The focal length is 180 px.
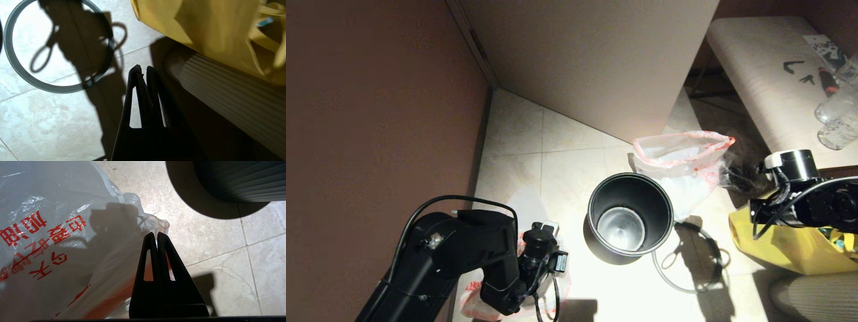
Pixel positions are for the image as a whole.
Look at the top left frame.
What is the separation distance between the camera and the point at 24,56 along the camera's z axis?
41.3 centimetres

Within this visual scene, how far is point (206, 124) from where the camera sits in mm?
733

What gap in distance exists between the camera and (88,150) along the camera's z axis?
58.4cm

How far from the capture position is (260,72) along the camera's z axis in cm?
26.7

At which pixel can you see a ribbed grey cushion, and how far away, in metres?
(246,103), 0.340 metres

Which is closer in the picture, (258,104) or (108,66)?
(258,104)

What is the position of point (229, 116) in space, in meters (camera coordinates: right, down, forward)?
(0.180, 0.074, 0.387)

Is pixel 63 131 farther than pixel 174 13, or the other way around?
pixel 63 131

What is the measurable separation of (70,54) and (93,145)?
309 millimetres

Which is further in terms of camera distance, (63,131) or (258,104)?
(63,131)

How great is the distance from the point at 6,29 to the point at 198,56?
45.0cm

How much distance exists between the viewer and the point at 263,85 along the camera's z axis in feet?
1.046

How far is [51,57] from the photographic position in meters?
0.436

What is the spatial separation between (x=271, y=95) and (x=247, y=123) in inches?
2.90

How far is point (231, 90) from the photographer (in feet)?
1.192

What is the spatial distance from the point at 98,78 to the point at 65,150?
256 mm

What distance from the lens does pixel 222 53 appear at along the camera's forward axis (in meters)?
0.319

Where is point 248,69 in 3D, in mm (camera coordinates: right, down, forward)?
(161, -18, 286)
